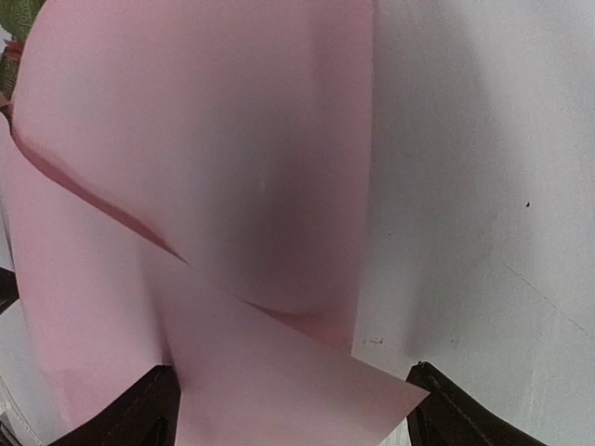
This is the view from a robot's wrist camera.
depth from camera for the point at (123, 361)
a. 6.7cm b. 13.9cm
b
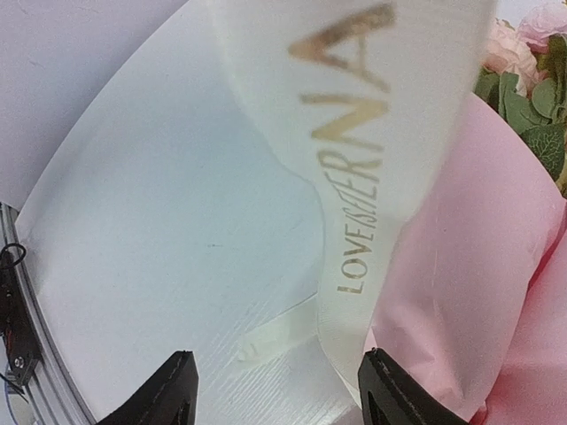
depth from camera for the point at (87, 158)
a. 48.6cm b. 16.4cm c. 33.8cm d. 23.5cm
c
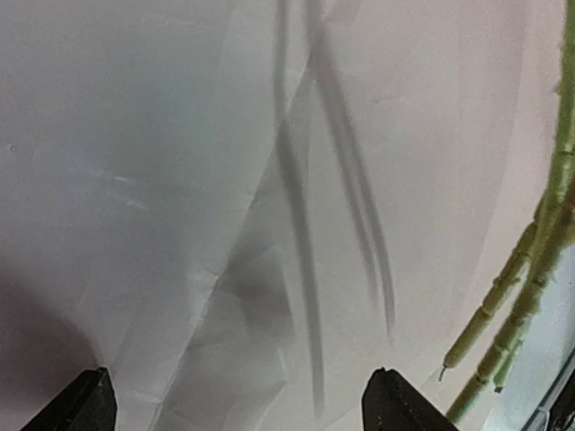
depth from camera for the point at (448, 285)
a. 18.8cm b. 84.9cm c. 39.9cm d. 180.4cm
a
